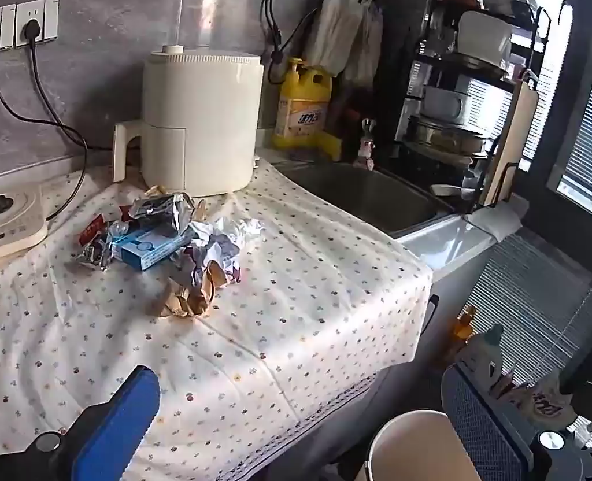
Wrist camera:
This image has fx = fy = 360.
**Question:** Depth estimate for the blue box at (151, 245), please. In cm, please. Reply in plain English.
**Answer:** Depth: 43.6 cm.

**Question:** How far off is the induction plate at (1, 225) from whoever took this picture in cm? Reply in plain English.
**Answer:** Looks like 42.8 cm.

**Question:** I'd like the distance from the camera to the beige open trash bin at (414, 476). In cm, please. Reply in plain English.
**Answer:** Around 62.9 cm.

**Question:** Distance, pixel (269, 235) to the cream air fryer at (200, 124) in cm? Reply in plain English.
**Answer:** 21.5 cm or so.

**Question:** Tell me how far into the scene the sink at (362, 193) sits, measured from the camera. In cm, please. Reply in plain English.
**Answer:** 92.5 cm from the camera.

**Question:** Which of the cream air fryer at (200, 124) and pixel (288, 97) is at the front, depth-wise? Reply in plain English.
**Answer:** The cream air fryer at (200, 124), by the look of it.

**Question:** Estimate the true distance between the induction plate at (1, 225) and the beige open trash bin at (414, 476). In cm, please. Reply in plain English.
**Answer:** Approximately 94.5 cm.

